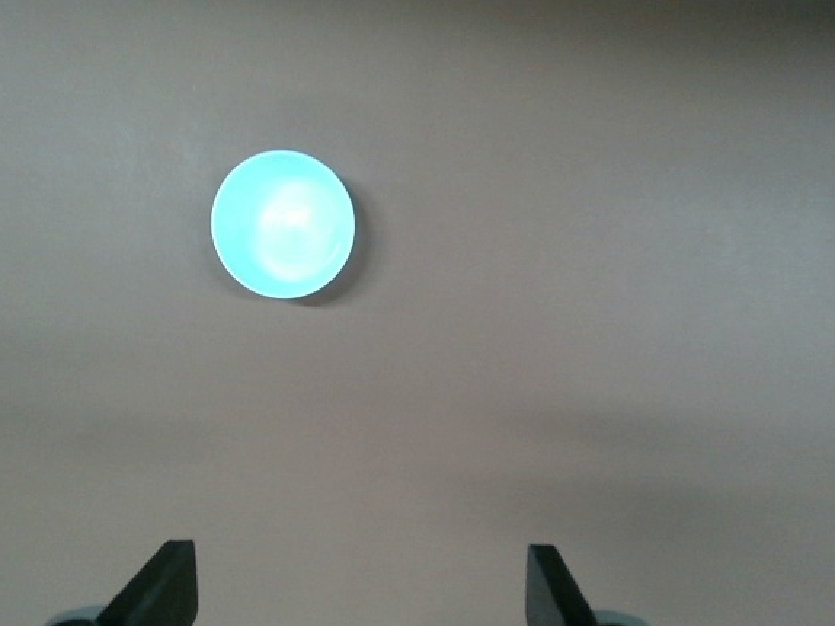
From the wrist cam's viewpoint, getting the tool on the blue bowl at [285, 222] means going up.
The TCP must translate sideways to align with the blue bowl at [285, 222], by 9.1 centimetres to the left.
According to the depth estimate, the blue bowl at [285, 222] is 50.0 centimetres from the camera.
